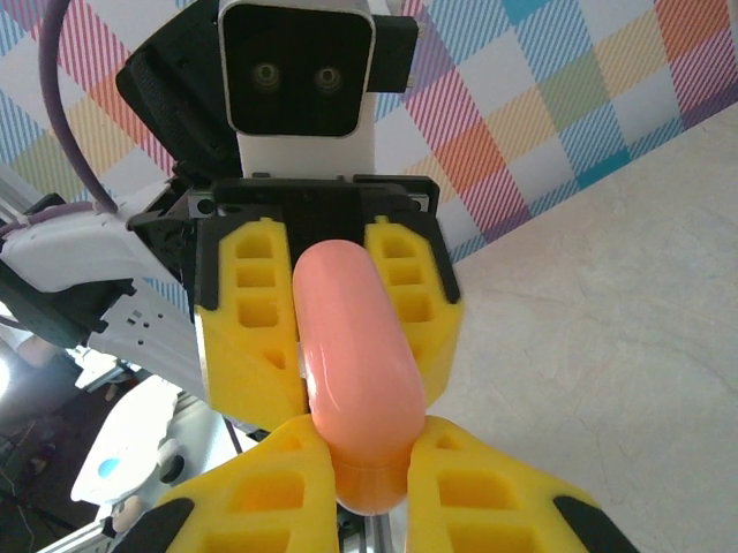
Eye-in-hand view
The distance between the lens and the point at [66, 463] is 288.7 cm.
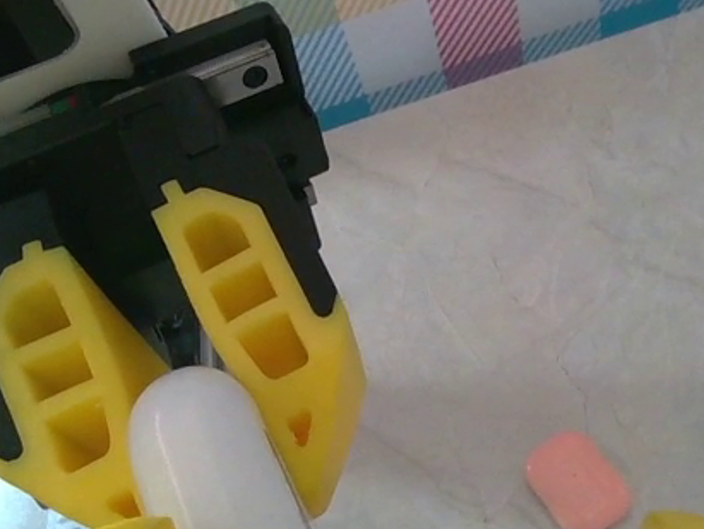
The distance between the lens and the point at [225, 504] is 9.8 cm.
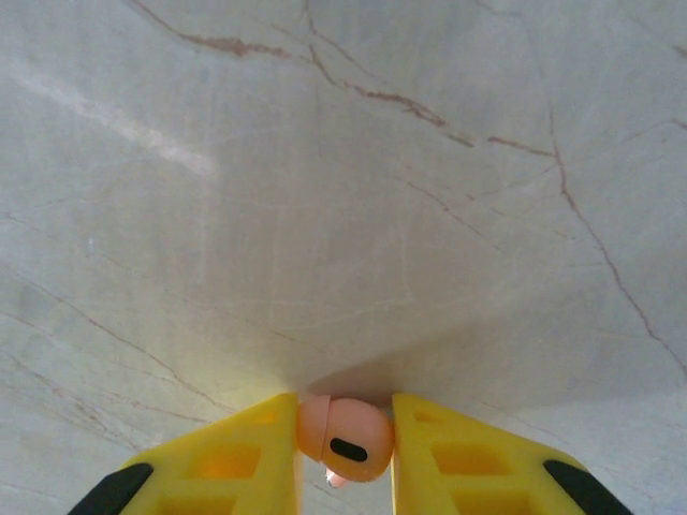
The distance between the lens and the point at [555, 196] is 6.3 cm.
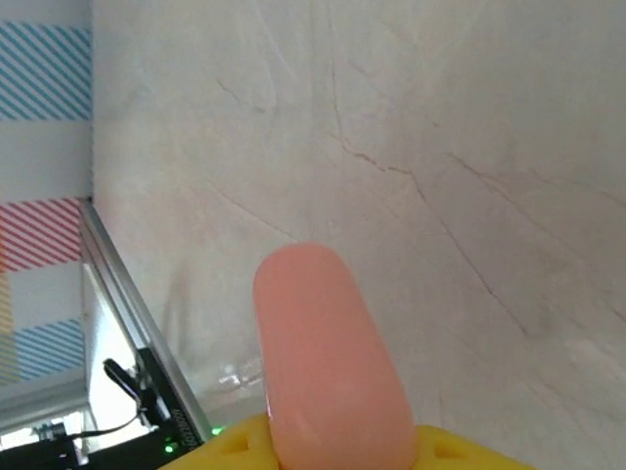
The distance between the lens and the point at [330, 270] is 10.0 cm.
